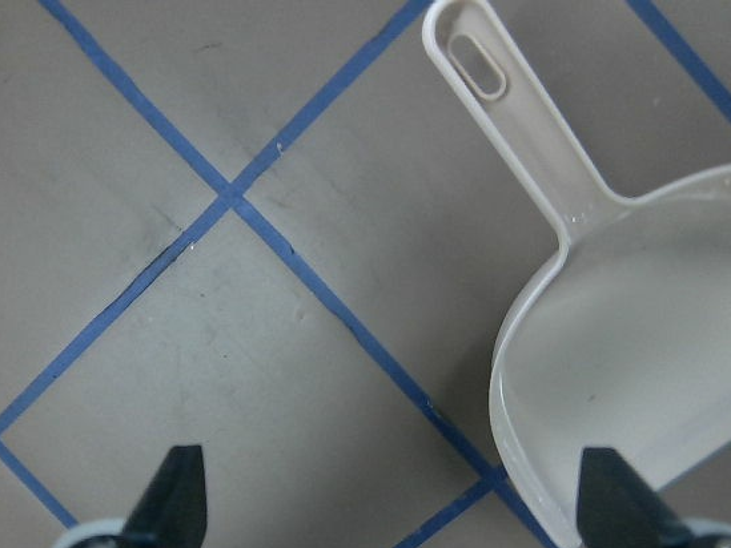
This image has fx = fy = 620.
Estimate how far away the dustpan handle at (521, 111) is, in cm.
34.0
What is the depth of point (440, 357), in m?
0.37
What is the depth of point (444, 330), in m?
0.37
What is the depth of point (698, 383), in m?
0.36
